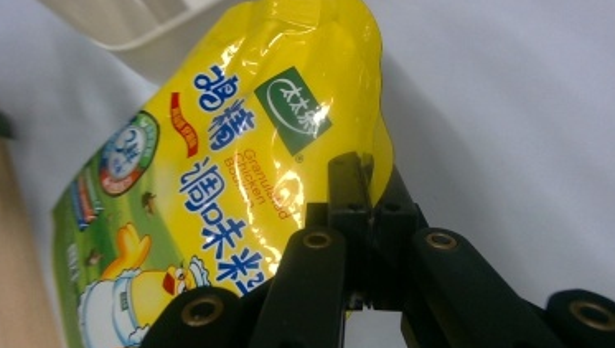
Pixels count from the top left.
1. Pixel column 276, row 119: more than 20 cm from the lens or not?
no
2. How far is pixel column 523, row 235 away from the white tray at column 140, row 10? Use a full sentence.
Pixel column 523, row 235 and the white tray at column 140, row 10 sit about 27.9 cm from each other.
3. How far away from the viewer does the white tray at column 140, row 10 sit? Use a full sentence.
The estimated depth of the white tray at column 140, row 10 from the camera is 25.5 cm.
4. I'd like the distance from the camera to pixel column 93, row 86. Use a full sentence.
Pixel column 93, row 86 sits 25.0 cm from the camera.
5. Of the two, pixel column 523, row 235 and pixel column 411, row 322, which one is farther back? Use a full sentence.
From the camera's viewpoint, the farther of pixel column 523, row 235 and pixel column 411, row 322 is pixel column 523, row 235.
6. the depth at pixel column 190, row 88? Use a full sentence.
As far as I can tell, pixel column 190, row 88 is 15.8 cm from the camera.
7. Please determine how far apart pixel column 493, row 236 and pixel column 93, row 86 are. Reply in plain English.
Straight-line distance, pixel column 493, row 236 to pixel column 93, row 86: 26.6 cm.
